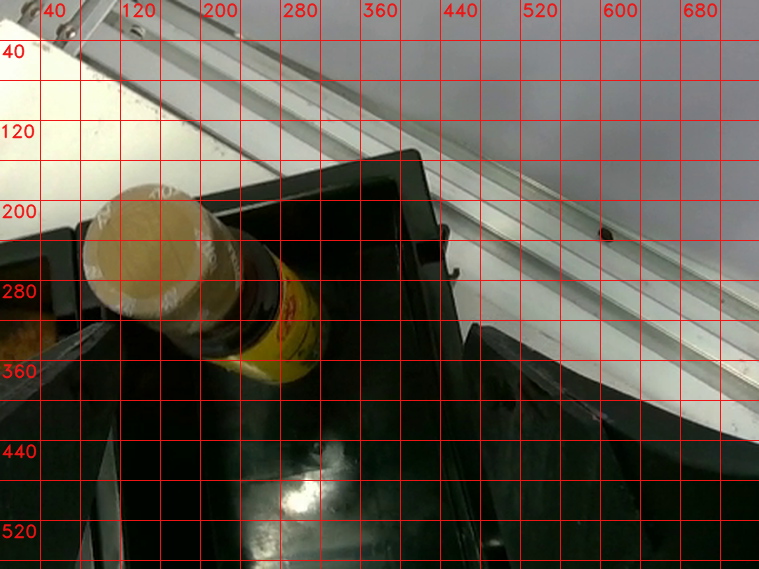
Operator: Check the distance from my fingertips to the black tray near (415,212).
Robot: 2.8 inches.
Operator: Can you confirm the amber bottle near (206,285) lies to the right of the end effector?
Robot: No.
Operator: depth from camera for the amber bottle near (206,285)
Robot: 5.0 inches.
